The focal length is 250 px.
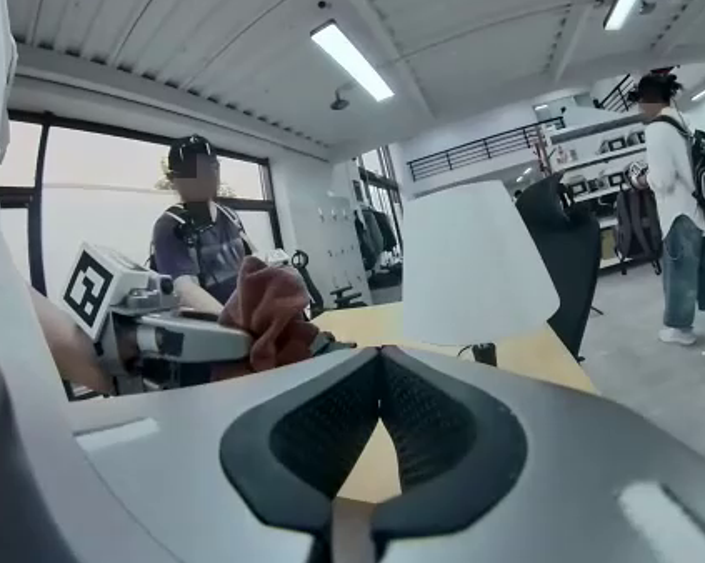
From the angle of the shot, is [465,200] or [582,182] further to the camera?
[582,182]

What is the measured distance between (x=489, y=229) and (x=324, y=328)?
0.97 m

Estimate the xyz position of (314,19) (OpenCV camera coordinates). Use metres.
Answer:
(-0.373, -2.016, 1.314)

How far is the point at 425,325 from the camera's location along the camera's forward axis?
27.9 cm

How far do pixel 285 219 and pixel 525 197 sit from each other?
309.2cm

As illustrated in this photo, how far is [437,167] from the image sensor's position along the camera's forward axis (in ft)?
14.56

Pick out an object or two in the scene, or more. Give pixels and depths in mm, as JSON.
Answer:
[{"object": "lamp shade", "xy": [475, 262], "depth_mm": 238}]

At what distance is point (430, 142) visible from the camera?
14.349 feet

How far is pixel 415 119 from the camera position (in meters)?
3.27

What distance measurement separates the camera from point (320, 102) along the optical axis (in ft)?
8.53

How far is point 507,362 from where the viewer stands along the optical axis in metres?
0.49

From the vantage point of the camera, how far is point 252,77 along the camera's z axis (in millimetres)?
1898

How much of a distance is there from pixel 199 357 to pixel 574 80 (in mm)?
4554

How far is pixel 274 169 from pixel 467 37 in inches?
115.65

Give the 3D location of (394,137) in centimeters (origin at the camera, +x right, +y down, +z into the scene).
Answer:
(64.1, -228.0, 351.9)

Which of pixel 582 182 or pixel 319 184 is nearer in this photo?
pixel 582 182

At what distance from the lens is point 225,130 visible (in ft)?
7.95
